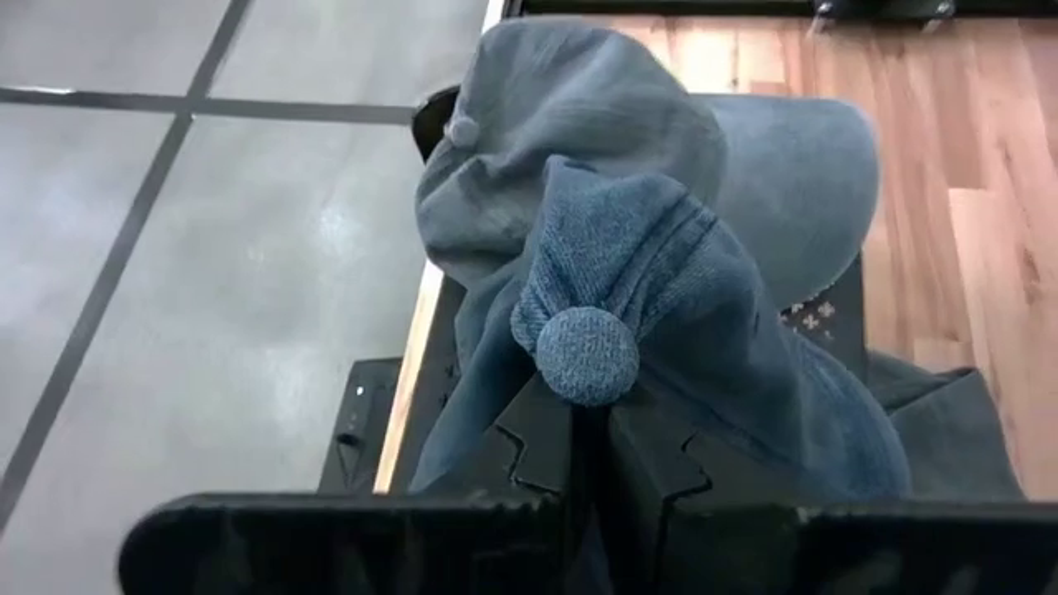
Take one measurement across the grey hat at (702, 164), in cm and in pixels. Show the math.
Actual span: about 21.8 cm
Endpoints: (437, 146), (877, 176)
Span in pixels = sqrt((877 - 437)^2 + (176 - 146)^2) = 441 px
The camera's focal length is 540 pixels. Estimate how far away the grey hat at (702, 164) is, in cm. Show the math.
Depth = focal length * actual span / span in pixels = 540 * 21.8 / 441 = 26.7 cm
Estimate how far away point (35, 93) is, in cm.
190.0
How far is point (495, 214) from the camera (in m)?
0.262
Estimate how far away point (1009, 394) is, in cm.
39.6
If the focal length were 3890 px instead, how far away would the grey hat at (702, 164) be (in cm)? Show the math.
Depth = focal length * actual span / span in pixels = 3890 * 21.8 / 441 = 192.3 cm
